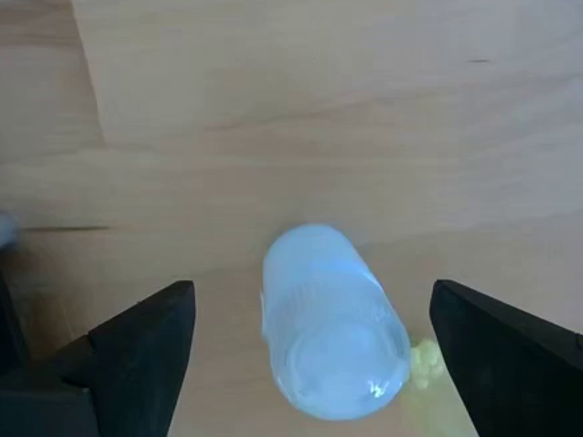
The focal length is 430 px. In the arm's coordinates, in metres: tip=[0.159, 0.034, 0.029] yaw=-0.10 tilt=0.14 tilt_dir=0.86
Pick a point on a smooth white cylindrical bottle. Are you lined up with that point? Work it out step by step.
Smooth white cylindrical bottle: pixel (327, 319)
Going straight down, the gripper lands at: (310, 301)
Gap right in the image ≈ 0.002 m
Gap up in the image ≈ 0.002 m
Image right, in the arm's axes = (cos(yaw), sin(yaw)) = (cos(-0.10), sin(-0.10)) = (0.995, -0.100)
Image up, in the arm's axes = (-sin(yaw), cos(yaw)) = (0.100, 0.995)
Move = gap right × image right + gap up × image up = 0.002 × (0.995, -0.100) + 0.002 × (0.100, 0.995) = (0.002, 0.002) m
Target = tip + move = (0.159, 0.034) + (0.002, 0.002) = (0.161, 0.036) m
Length of the move = √(0.002² + 0.002²) = 0.003 m
Lined up (within 0.02 m)? 0.003 < 0.02, so yes
